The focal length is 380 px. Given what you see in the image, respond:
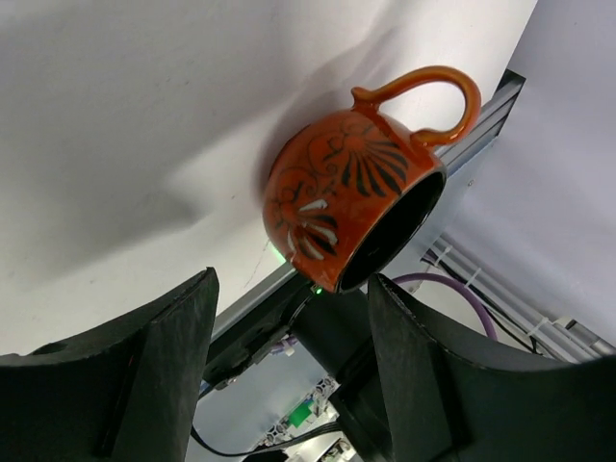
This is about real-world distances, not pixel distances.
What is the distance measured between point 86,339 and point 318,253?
0.287ft

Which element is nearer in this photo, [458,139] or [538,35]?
[458,139]

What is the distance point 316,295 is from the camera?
11.03 inches

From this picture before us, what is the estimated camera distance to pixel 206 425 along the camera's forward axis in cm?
36.6

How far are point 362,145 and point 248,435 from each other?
549 mm

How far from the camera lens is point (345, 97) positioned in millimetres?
179

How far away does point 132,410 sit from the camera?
79 millimetres

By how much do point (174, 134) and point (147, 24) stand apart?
3.5cm

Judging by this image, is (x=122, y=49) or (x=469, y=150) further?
(x=469, y=150)

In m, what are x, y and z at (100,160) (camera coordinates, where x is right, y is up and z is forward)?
(-0.062, 0.022, 0.112)

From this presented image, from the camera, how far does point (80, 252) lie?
0.423 ft

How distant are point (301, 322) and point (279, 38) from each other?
20.2 centimetres

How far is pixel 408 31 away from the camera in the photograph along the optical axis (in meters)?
0.180

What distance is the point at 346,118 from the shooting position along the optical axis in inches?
6.05

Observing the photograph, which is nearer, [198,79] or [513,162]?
[198,79]

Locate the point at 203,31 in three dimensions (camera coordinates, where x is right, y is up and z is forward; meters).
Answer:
(-0.030, 0.059, 0.108)

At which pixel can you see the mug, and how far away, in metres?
[327,202], 0.142 metres

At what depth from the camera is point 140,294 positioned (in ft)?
0.548
